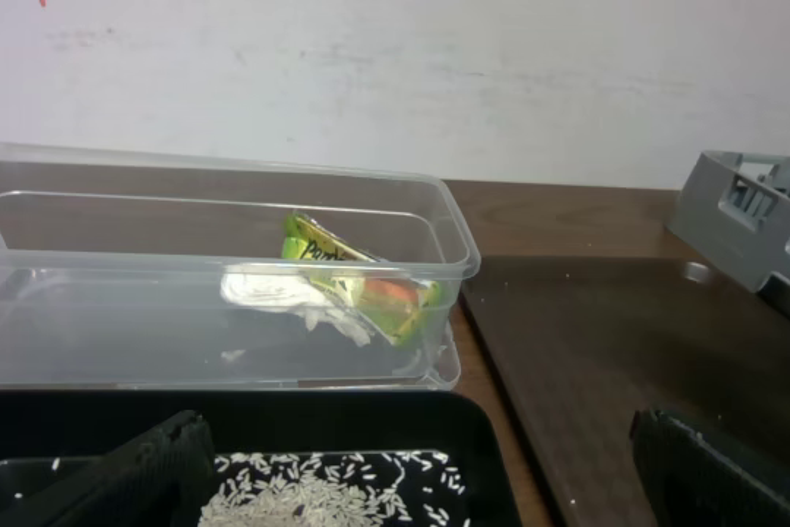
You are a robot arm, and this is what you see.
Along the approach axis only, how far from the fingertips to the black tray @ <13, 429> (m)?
0.102 meters
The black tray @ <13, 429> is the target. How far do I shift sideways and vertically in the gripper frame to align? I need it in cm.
Left by 20.0 centimeters, down by 10.4 centimeters
